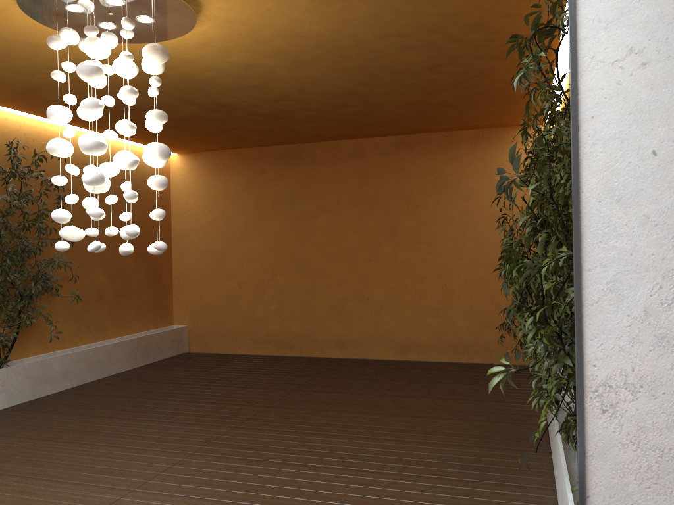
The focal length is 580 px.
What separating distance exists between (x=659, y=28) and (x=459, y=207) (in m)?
5.83

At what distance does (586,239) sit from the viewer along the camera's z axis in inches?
71.5

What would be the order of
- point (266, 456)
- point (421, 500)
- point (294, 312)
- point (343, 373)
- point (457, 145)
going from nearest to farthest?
point (421, 500)
point (266, 456)
point (343, 373)
point (457, 145)
point (294, 312)

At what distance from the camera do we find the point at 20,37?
13.2ft

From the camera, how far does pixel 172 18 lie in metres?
3.60

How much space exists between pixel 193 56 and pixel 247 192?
4.02 meters

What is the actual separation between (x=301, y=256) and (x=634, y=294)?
660 centimetres

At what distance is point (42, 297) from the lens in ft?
21.2

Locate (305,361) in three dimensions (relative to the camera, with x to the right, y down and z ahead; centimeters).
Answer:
(-42, 145, 779)

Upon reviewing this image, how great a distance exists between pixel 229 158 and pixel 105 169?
16.7 feet

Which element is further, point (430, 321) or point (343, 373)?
point (430, 321)

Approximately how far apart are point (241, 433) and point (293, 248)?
385 cm

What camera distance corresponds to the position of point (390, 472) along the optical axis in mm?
3838

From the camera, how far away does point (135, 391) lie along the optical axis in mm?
6267

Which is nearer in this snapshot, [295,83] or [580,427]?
[580,427]

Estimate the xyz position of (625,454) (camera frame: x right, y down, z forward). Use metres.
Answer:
(0.88, 0.62, 1.79)

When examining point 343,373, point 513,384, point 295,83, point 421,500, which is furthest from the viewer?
point 343,373

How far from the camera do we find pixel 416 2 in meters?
3.61

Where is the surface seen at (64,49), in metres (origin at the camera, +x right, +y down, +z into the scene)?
(-2.01, -1.49, 4.30)

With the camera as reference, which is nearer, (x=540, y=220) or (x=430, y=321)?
(x=540, y=220)

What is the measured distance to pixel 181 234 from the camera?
881cm

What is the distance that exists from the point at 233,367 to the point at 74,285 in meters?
2.17

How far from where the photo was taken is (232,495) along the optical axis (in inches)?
139
